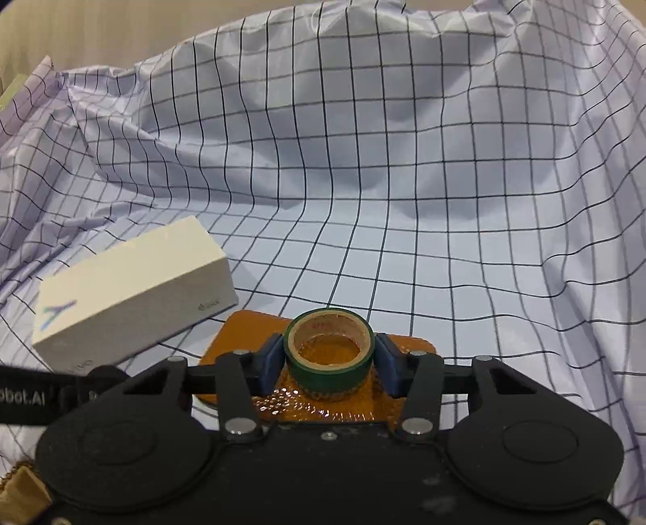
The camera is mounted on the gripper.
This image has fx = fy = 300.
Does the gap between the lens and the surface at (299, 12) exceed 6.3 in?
yes

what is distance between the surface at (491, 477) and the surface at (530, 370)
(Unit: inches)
Best guess: 7 in.

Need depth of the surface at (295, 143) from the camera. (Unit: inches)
Close to 13 in.

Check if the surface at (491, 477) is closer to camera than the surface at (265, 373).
yes

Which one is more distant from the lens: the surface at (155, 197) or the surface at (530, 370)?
It's the surface at (155, 197).

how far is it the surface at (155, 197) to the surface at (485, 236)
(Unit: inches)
Around 18 in.

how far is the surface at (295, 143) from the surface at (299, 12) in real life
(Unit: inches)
They're about 7 in apart.

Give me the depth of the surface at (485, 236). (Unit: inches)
Its depth is about 11 in.

